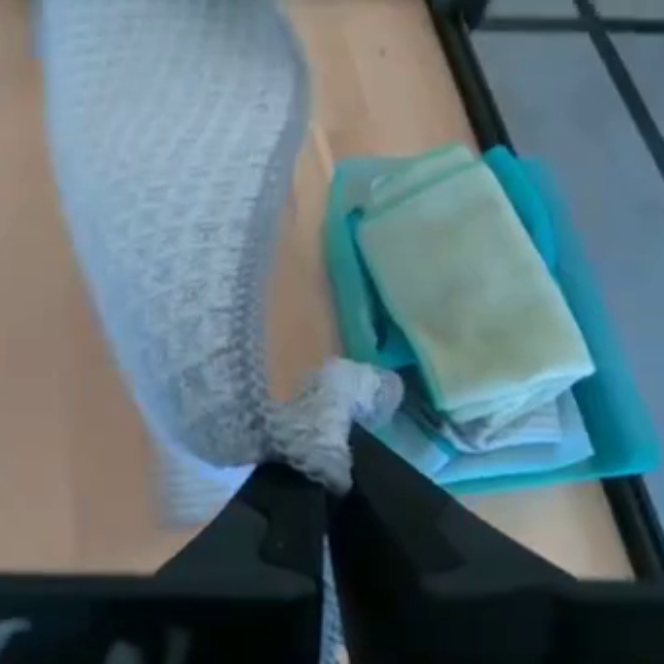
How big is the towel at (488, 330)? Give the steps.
Physical span ≈ 17.4 cm
Edge pixels: (418, 191), (529, 412)
Apparent span = √((529 - 418)² + (412 - 191)²) = 247 px
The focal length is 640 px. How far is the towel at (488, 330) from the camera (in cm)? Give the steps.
Depth = focal length · physical span / apparent span = 640 · 17.4 / 247 = 45.1 cm
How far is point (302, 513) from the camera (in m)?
0.073
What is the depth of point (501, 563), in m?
0.062
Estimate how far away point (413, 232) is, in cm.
45.9
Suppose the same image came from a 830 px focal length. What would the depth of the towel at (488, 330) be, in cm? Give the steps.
Depth = focal length · physical span / apparent span = 830 · 17.4 / 247 = 58.5 cm
